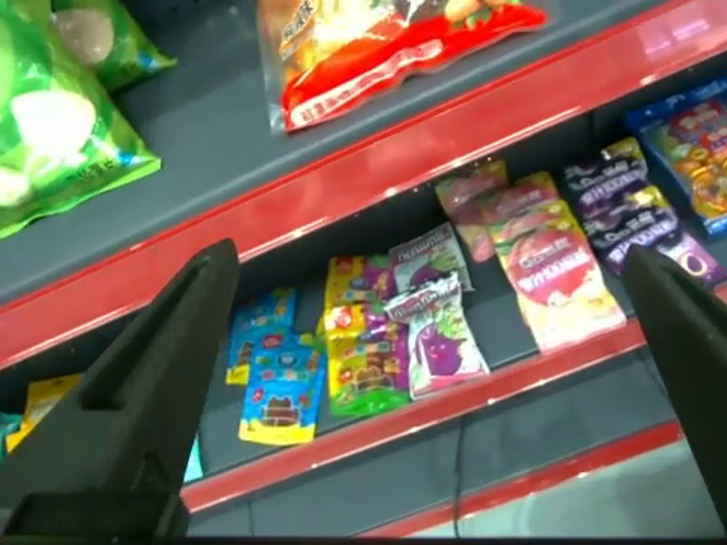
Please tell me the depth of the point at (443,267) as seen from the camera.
Approximately 71.3 cm.
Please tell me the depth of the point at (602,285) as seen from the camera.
Approximately 60.7 cm.
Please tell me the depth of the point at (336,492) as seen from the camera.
Approximately 98.4 cm.
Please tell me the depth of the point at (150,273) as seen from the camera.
Approximately 34.0 cm.
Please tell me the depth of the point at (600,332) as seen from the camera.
Approximately 59.3 cm.
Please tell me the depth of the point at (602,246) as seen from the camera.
Approximately 63.9 cm.
